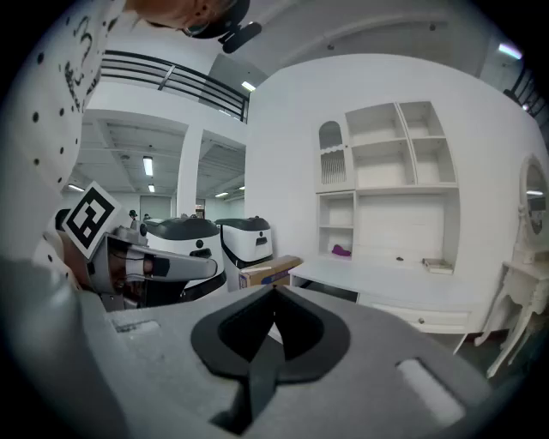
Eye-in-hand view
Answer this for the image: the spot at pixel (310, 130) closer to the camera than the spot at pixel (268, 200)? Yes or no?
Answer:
Yes
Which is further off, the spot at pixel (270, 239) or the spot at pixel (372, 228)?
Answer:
The spot at pixel (270, 239), I'd say.
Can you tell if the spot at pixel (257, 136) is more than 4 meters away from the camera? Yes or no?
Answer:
No
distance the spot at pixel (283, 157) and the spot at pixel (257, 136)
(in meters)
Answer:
approx 0.76 meters
